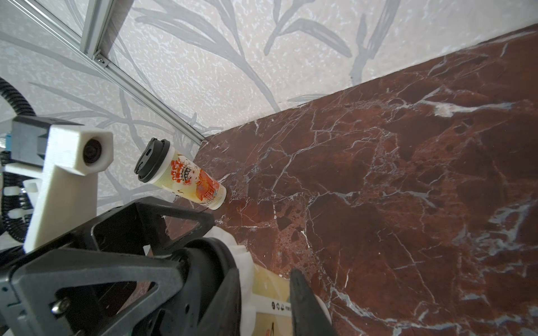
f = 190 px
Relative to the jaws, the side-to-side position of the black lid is eight inches to the left.
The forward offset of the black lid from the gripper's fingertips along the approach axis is ten inches.
